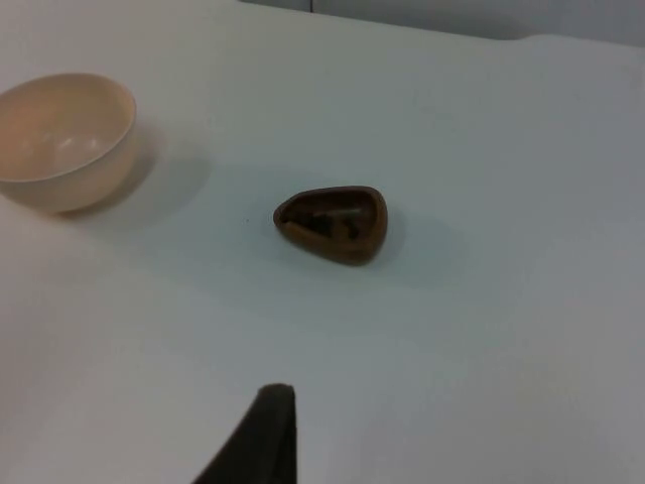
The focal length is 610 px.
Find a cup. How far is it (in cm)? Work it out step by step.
Pixel: (332, 223)
Endpoints: (276, 226), (387, 226)
Apparent size = 387 − 276 = 111 px
Real size ≈ 9.1 cm
Depth = focal length × real size / apparent size = 610 × 9.1 / 111 = 50.0 cm
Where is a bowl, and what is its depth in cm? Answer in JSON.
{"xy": [62, 138], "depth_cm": 58.9}
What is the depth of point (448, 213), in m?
0.526
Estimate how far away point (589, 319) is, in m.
0.451
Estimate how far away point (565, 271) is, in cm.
48.0
